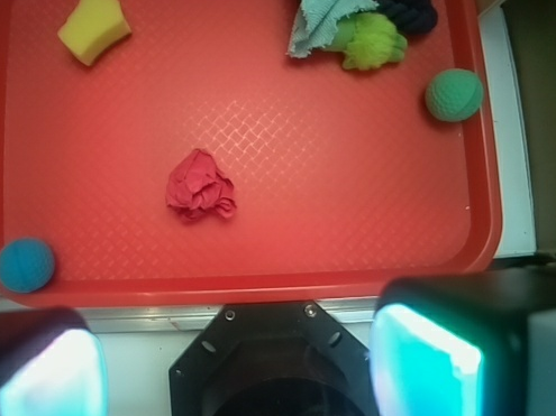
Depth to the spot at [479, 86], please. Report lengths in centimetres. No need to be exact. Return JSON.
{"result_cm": 29}
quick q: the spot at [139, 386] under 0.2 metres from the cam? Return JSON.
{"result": false}
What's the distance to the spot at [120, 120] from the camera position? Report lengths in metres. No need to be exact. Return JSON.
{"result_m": 0.28}
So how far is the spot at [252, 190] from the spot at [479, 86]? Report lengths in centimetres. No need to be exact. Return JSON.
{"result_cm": 19}
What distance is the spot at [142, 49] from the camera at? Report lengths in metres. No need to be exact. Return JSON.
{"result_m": 0.29}
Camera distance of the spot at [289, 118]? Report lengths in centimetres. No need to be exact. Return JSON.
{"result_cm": 30}
